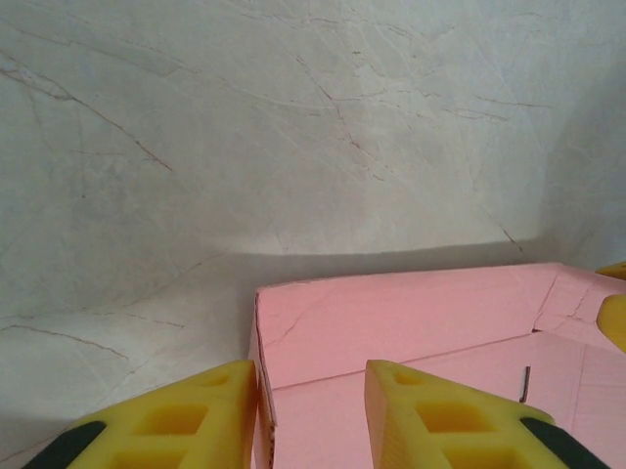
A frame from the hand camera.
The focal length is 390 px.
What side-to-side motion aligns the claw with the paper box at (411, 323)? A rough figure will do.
right by 4 centimeters
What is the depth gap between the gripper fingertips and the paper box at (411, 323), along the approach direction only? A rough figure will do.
~5 centimeters
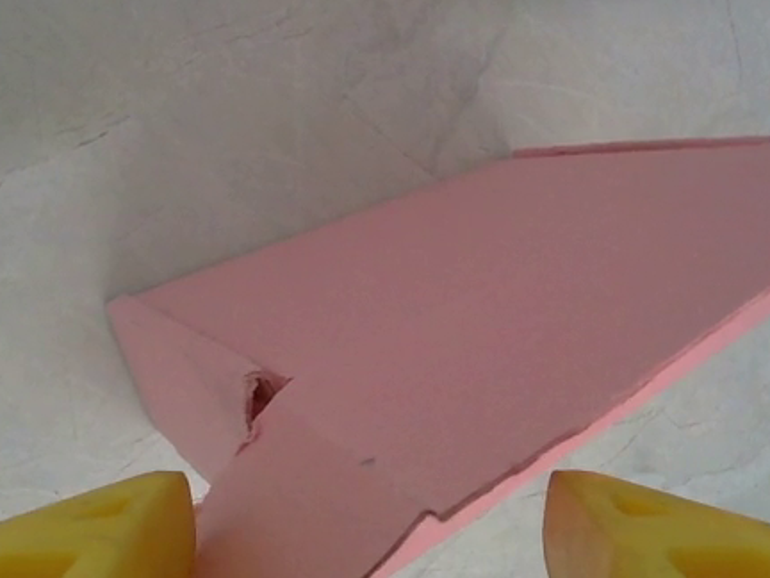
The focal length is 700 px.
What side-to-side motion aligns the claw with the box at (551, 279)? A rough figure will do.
right by 3 centimeters
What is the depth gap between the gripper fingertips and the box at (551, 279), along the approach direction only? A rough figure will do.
~4 centimeters
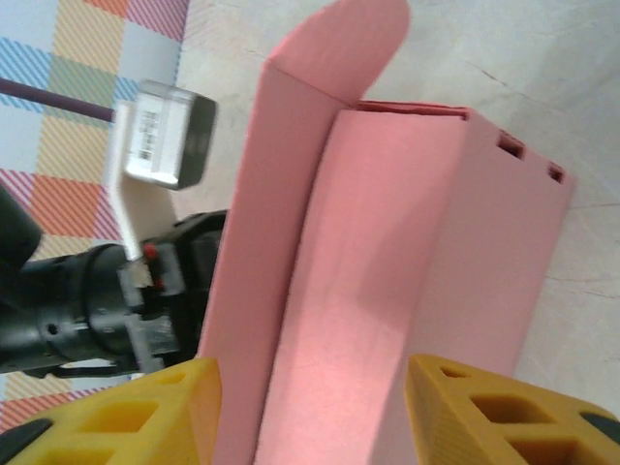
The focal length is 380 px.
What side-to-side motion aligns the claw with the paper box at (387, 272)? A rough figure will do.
right by 2 centimeters
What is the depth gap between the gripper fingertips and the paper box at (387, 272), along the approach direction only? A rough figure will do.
~2 centimeters
